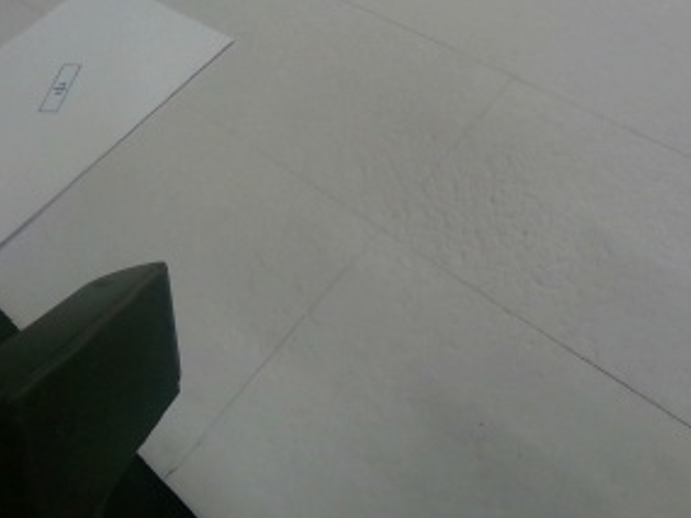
[request] distance camera the spot at (x=13, y=310)
Round it.
[reply] 20 centimetres
[request] Looking at this photo, what's the depth of the white card @ (x=30, y=113)? Round it.
[reply] 25 centimetres
[request] What's the distance from my viewpoint to the spot at (x=427, y=455)? Round it.
[reply] 16 centimetres
[request] Which is nearer to us in this shot, the spot at (x=641, y=502) or the spot at (x=444, y=142)?
[reply] the spot at (x=641, y=502)
[request] What is the distance between the camera and the spot at (x=203, y=125)? Round it.
[reply] 23 centimetres
[request] Please tell me the depth of the spot at (x=531, y=10) as seen from the camera. Round it.
[reply] 24 centimetres
